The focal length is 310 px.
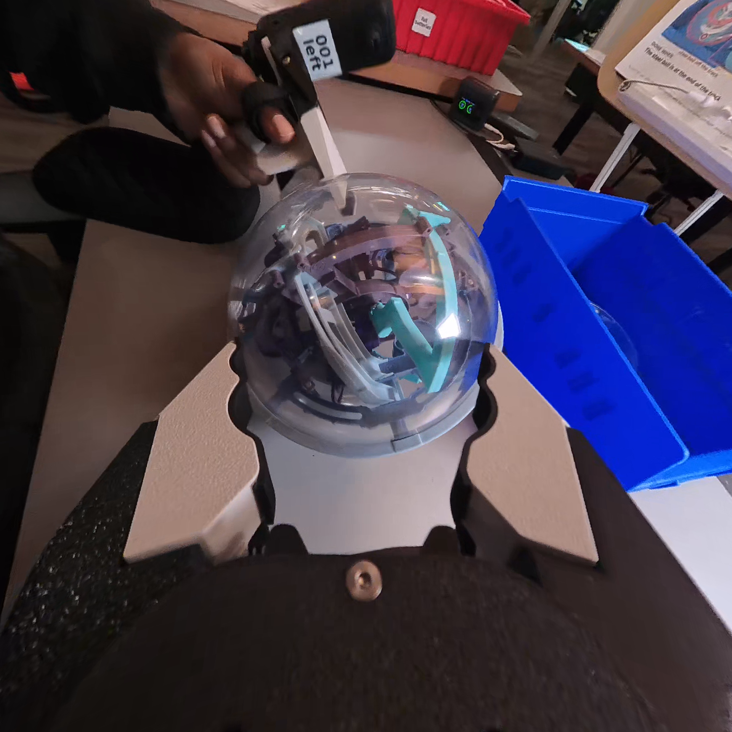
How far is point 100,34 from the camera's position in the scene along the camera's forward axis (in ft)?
0.78

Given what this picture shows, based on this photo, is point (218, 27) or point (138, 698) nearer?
point (138, 698)

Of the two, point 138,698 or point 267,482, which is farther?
point 267,482

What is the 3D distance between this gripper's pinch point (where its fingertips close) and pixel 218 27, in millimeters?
655

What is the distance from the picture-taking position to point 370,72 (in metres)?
0.58

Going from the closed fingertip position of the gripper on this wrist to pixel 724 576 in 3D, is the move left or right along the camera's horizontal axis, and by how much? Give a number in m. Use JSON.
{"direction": "right", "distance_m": 0.304}

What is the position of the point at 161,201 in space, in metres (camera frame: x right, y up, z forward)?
(-0.187, 0.151, 0.281)

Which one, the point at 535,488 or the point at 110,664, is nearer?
the point at 110,664

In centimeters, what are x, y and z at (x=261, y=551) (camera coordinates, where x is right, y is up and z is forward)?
(-6.2, -11.0, 18.2)

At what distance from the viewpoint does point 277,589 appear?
4.8 centimetres

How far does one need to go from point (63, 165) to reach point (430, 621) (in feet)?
1.38

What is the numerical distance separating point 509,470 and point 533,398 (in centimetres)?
3.2

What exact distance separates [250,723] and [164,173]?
39.7cm

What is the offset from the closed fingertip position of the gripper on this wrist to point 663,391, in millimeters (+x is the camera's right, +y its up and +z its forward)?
(337, -43, 195)

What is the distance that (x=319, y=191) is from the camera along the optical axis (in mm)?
141

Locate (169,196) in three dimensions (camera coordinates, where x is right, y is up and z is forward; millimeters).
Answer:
(-183, 158, 287)

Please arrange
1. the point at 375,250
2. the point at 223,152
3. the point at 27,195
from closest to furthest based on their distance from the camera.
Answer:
the point at 375,250 → the point at 223,152 → the point at 27,195

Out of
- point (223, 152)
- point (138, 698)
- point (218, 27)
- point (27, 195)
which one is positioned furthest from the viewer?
point (218, 27)

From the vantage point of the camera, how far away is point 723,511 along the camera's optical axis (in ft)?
0.97

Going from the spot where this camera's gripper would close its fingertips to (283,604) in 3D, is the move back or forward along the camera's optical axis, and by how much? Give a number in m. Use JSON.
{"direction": "back", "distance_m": 0.106}

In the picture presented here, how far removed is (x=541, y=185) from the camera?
31.9 centimetres

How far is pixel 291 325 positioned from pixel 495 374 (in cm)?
8.4

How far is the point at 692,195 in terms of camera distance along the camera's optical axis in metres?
1.39

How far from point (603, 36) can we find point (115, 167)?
558.6 centimetres

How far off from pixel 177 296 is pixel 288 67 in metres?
0.19

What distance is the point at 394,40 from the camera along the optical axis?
25.2cm

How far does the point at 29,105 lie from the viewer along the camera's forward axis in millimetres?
798
